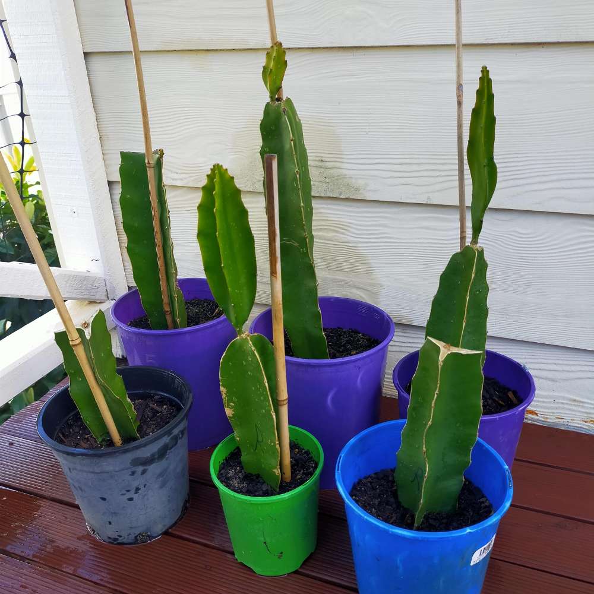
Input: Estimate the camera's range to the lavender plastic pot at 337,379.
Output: 107.6 cm
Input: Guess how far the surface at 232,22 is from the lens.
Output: 117.4 cm
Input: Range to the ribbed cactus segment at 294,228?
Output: 103.4 cm
